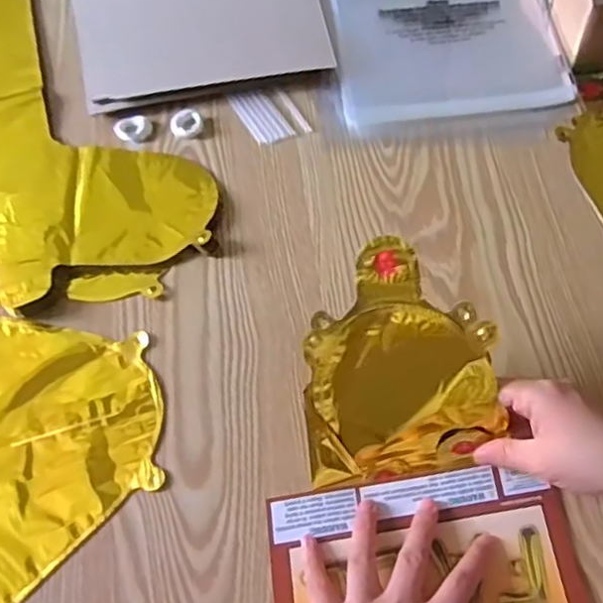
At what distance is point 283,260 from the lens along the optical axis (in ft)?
1.734

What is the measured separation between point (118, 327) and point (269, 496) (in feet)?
0.582

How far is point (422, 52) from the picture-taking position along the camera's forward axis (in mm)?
623

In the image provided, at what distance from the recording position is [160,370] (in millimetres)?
491

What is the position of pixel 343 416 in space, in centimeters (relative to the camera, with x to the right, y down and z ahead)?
(3.0, 7.8, 42.7)

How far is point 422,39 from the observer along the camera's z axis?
24.79 inches

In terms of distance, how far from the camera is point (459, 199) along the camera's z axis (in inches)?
21.27

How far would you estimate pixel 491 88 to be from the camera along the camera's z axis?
0.597 meters

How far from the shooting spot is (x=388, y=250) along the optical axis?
0.399 metres

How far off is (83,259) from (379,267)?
0.840ft

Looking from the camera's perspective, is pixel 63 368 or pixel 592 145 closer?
pixel 63 368

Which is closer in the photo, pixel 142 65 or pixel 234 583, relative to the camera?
pixel 234 583

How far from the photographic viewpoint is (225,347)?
0.496 meters

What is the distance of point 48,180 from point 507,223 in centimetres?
38.2

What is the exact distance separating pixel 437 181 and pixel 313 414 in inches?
9.44

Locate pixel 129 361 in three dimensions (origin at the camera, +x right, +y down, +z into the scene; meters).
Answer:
(-0.122, 0.046, 0.497)

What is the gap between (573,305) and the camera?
47.6 centimetres

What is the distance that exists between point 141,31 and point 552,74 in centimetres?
38.3

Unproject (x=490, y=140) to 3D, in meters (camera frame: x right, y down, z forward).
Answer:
(0.170, -0.141, 0.569)

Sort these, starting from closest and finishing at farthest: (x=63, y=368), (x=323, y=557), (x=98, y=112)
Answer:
(x=323, y=557) → (x=63, y=368) → (x=98, y=112)

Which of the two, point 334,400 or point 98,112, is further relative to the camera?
point 98,112

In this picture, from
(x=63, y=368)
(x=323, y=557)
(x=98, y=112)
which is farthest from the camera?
(x=98, y=112)

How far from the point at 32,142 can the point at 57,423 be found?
0.863ft
